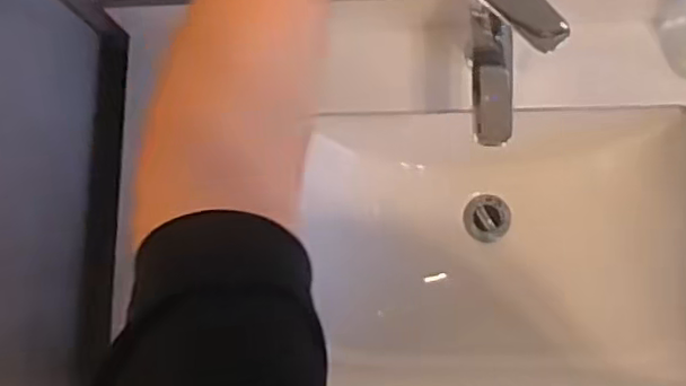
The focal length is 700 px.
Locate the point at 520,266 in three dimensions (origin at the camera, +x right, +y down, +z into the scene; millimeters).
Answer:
(212, 88, 806)

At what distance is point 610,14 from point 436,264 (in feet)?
1.12

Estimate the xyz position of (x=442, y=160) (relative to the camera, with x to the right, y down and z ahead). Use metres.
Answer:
(0.121, -0.037, 0.826)

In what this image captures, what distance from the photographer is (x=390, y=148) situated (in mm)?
826

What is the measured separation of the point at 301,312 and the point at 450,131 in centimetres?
52.5

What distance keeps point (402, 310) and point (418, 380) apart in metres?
0.08

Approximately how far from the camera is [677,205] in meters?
0.72

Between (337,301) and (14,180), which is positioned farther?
(337,301)

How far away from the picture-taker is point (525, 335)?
0.79 meters

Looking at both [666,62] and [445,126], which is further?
[445,126]

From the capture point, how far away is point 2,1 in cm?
72.5

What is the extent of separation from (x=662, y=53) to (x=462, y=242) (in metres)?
0.30

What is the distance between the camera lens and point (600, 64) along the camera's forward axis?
763 mm

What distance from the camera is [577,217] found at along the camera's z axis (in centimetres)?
78.6

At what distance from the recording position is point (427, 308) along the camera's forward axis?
0.81m

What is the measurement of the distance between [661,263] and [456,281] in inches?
9.18

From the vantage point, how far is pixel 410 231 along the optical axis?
82.8 cm

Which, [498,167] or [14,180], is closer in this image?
[14,180]

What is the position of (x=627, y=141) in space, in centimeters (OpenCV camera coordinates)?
(32.1, -5.8, 75.9)

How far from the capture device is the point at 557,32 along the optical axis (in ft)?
1.90

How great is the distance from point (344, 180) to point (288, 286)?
0.48 metres
